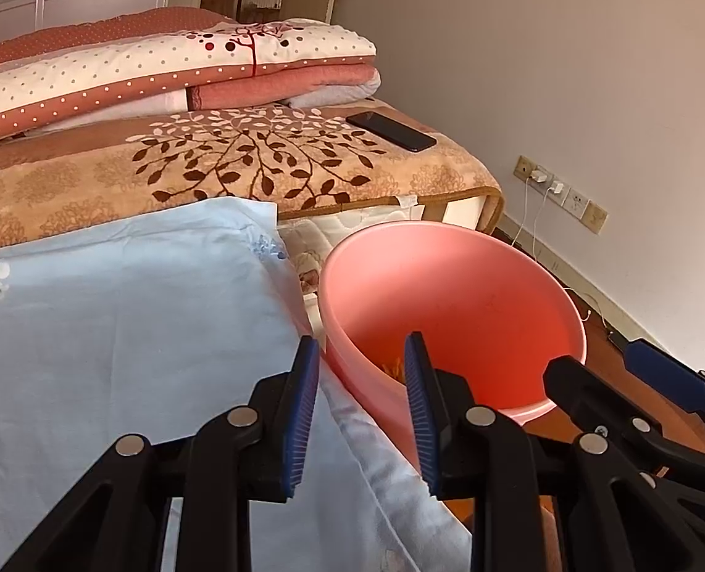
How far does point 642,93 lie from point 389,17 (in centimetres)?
145.8

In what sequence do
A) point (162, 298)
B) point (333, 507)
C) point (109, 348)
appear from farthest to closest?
point (162, 298)
point (109, 348)
point (333, 507)

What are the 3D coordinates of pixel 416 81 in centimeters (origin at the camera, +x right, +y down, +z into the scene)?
(32.3, -102.7, 170.4)

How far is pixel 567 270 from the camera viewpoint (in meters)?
1.241

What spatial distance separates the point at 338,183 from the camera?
48.6 cm

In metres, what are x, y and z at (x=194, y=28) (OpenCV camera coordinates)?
(-0.558, -0.869, 1.004)

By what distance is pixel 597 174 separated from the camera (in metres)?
1.062

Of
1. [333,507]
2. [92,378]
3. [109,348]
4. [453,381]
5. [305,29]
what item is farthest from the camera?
[305,29]

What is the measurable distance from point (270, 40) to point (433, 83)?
1.332 meters

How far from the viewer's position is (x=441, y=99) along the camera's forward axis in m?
1.600

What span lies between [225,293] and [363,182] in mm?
274

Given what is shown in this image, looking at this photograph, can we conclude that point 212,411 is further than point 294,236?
No

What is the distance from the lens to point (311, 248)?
0.527 m

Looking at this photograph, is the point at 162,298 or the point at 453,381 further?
the point at 162,298

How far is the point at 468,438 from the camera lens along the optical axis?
0.253 ft

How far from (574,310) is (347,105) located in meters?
0.614

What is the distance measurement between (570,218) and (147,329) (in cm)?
136.2

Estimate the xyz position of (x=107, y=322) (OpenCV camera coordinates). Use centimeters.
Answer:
(-19.1, 3.3, 25.2)

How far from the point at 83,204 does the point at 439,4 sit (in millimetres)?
1776

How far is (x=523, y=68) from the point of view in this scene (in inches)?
46.32

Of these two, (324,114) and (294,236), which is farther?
(324,114)

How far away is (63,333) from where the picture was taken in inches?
9.15

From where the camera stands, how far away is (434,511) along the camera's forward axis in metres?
0.184
